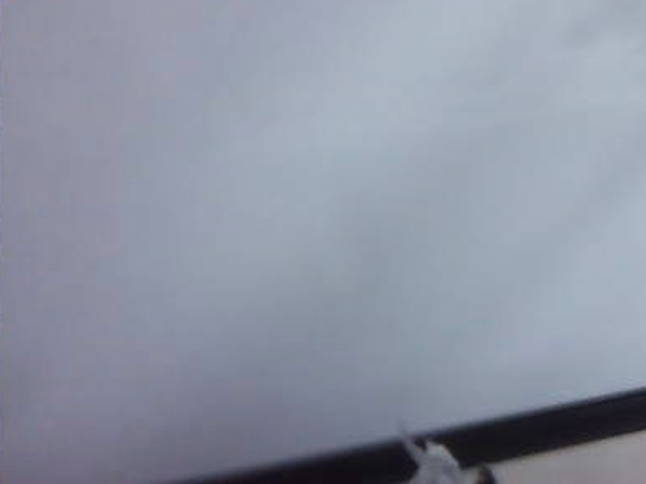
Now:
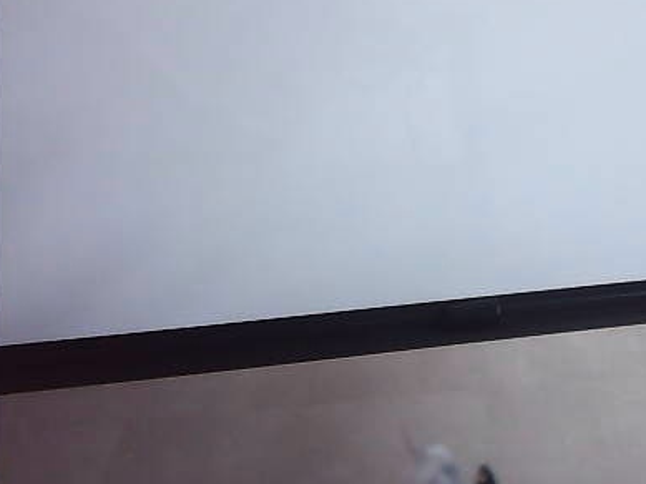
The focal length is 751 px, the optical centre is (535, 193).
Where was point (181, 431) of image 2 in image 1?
out of view
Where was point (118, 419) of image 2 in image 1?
out of view
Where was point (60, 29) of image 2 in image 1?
out of view
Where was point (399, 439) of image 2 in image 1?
out of view
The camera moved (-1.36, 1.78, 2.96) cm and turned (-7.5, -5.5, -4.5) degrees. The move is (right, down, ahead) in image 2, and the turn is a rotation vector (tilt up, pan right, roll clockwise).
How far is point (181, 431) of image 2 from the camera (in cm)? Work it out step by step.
In image 1: out of view, so can't triangulate
Depth: about 47.3 cm
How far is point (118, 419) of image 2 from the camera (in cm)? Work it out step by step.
In image 1: out of view, so can't triangulate
Depth: about 47.3 cm
